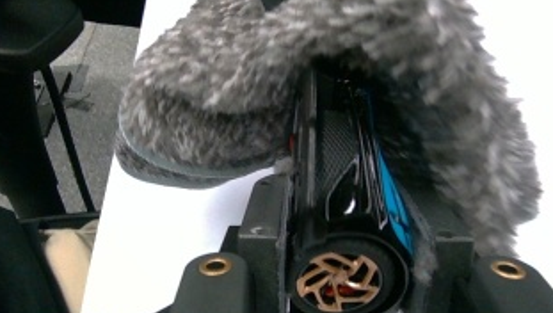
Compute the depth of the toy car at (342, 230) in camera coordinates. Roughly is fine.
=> 3in.
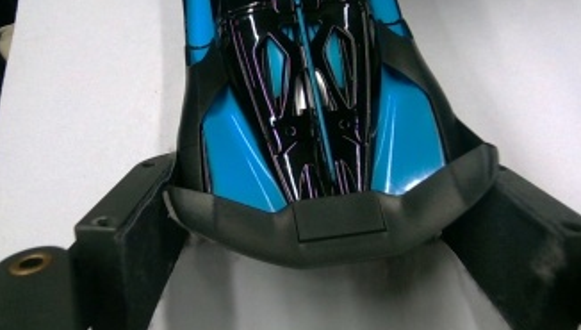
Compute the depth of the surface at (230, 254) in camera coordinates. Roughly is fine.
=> 4in.
